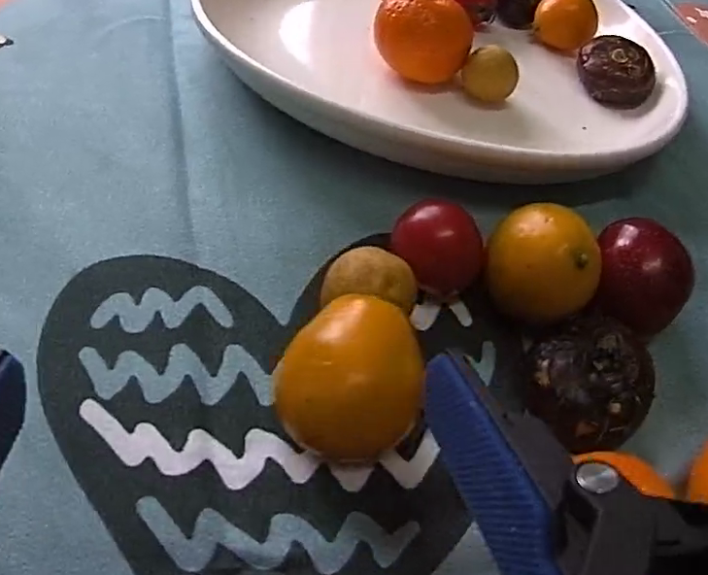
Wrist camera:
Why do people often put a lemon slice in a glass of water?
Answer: It gives the water a fresh, slightly tangy flavour.
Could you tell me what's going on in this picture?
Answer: A gripper with blue-tipped fingers is reaching over a teal cloth where several round, fruit-like items in orange, red, tan and dark brown are grouped together. Behind them, a white dish holds more items of the same kind. The cloth is decorated with a big dark shape filled with wavy lines.
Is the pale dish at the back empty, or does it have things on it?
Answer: It has several round, fruit-like items on it.
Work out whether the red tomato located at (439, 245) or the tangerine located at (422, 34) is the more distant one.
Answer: the tangerine
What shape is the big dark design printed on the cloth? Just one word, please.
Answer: Heart
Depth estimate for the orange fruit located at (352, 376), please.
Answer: 13.5 cm
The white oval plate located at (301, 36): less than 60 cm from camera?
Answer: yes
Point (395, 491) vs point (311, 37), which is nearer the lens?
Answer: point (395, 491)
